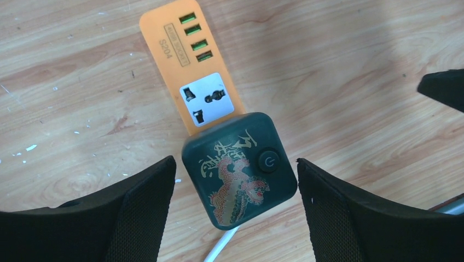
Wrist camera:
Ranking the objects by how close they appear to the image's bottom edge, closest first, does the orange socket strip rank above the dark green cube-shaped plug?
=> no
If detections are sorted by top-left-origin y in ascending order, which comes first, the orange socket strip or the dark green cube-shaped plug?
=> the orange socket strip
